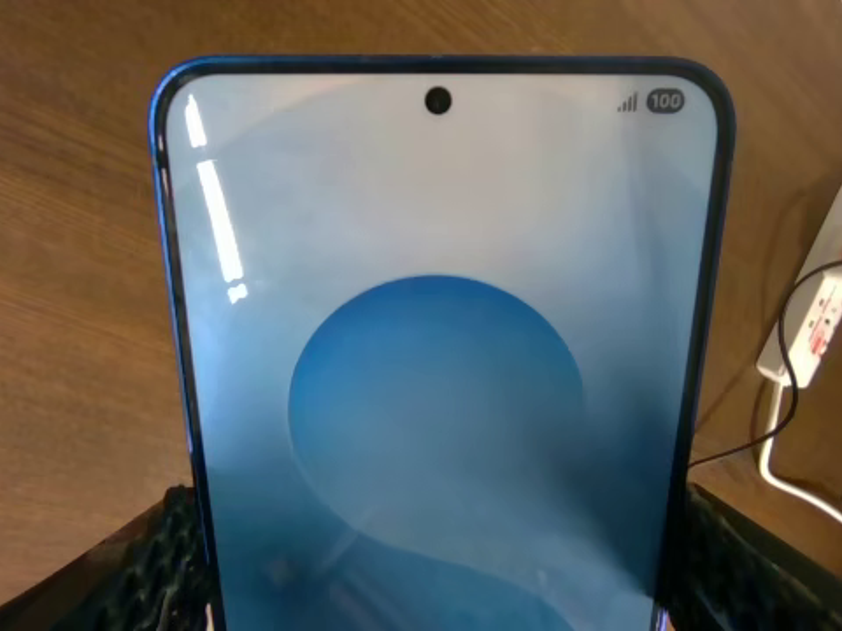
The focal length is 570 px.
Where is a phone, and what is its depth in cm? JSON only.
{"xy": [439, 212], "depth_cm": 7.5}
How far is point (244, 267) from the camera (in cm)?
7.7
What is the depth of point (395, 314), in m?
0.079
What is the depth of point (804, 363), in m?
0.544
